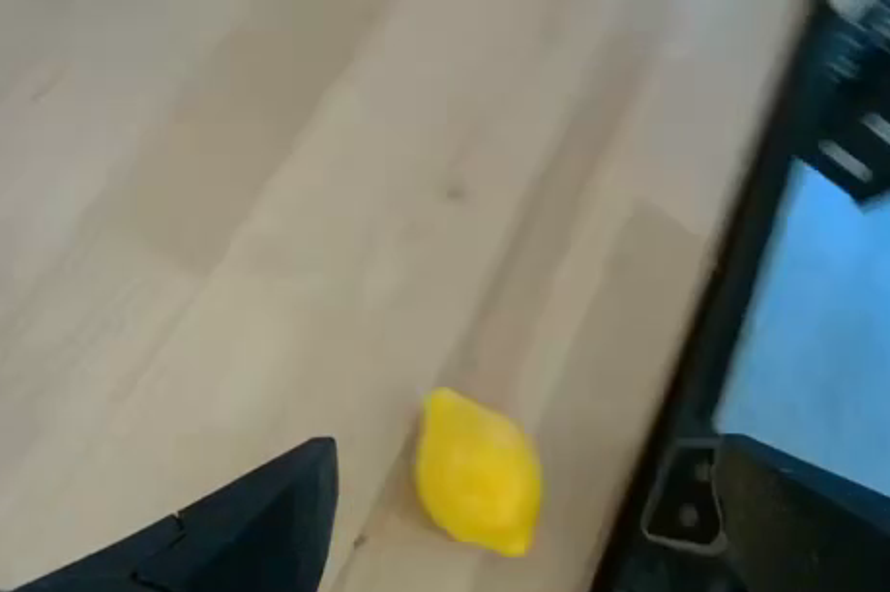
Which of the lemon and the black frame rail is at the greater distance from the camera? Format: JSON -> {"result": "black frame rail"}
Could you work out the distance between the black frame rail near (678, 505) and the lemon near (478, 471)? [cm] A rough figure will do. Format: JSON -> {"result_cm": 9}
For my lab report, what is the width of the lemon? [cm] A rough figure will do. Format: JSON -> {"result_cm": 4}
